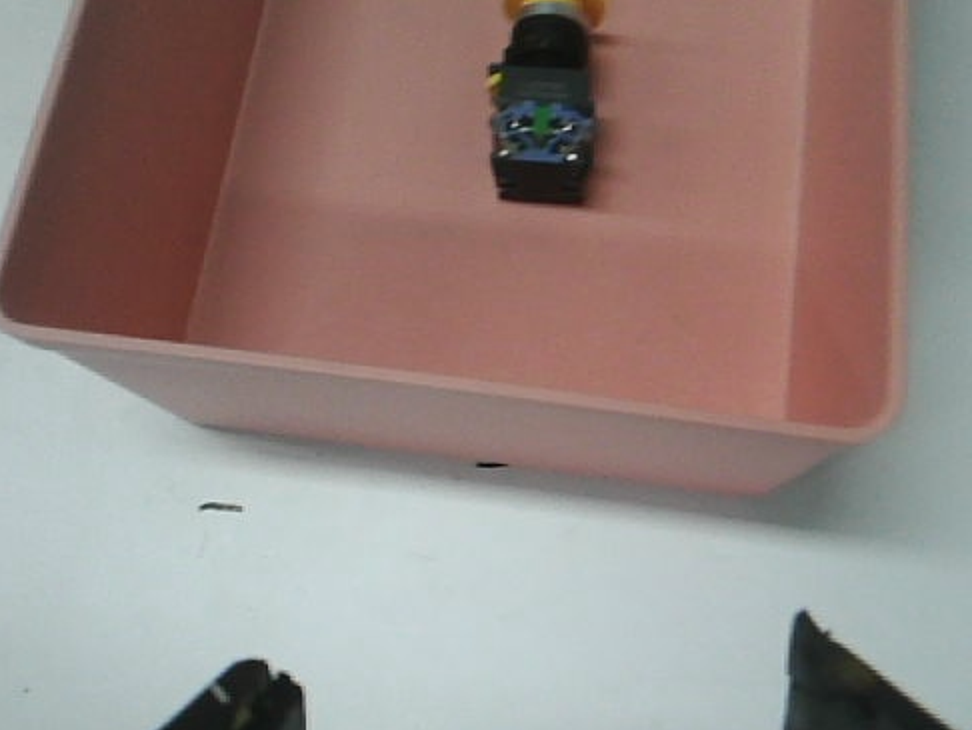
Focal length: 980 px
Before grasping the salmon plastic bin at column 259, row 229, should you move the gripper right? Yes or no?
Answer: no
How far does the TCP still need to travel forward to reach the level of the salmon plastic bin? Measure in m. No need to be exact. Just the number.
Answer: 0.29
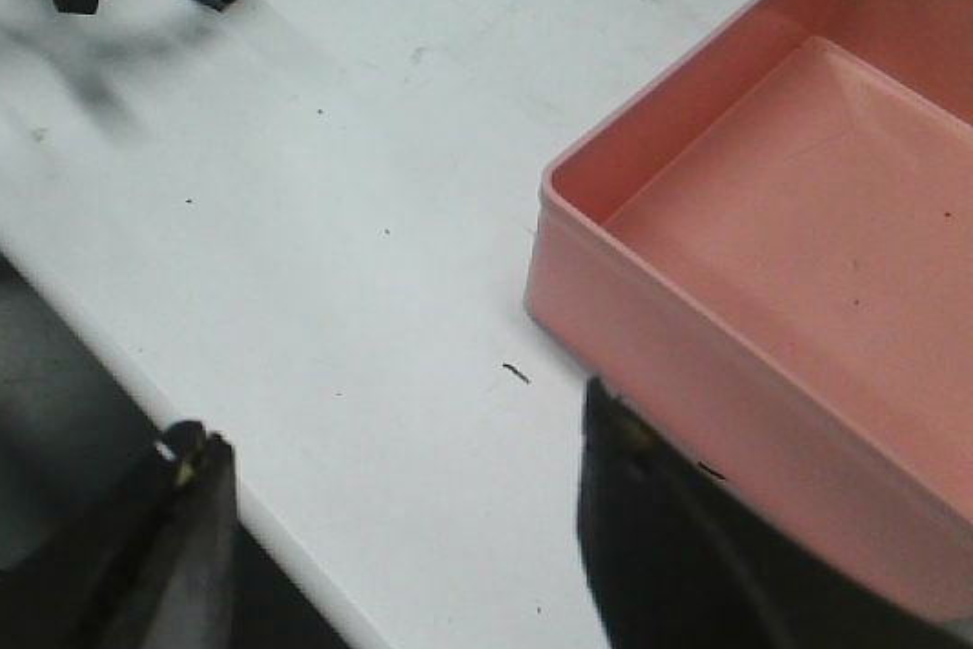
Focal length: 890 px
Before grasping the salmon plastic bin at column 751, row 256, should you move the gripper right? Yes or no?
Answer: yes
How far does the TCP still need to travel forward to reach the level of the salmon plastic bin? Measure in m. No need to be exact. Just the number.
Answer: 0.35
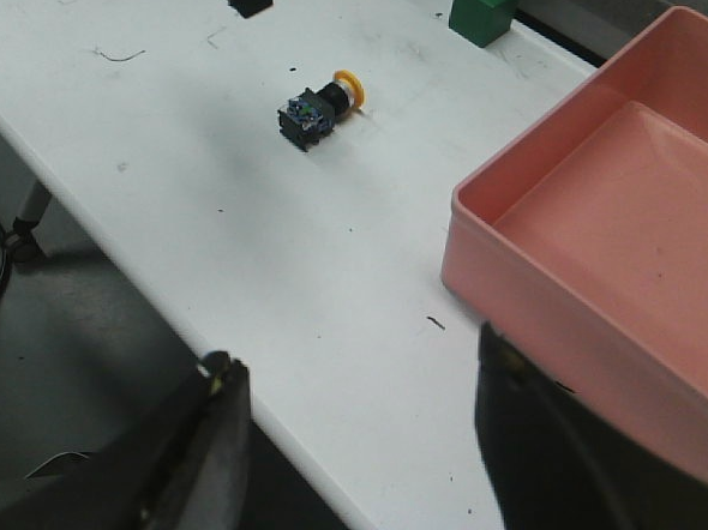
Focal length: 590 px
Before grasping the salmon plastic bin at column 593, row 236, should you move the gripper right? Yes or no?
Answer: yes
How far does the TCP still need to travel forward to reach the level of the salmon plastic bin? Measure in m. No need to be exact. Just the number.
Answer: 0.36
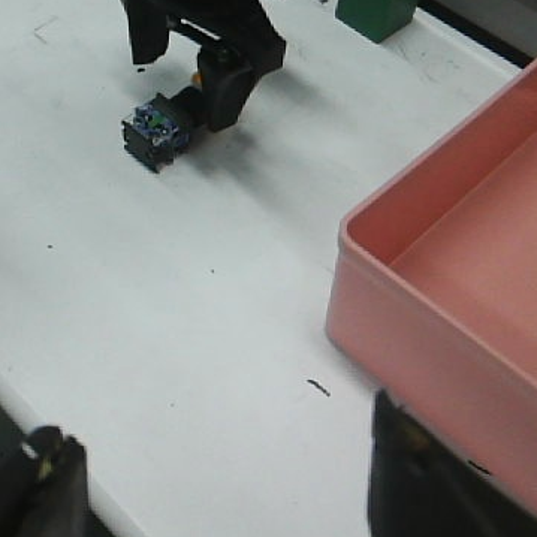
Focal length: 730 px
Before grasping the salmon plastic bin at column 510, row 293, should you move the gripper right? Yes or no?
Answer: yes
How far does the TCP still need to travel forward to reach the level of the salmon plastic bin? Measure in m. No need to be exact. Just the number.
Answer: 0.35
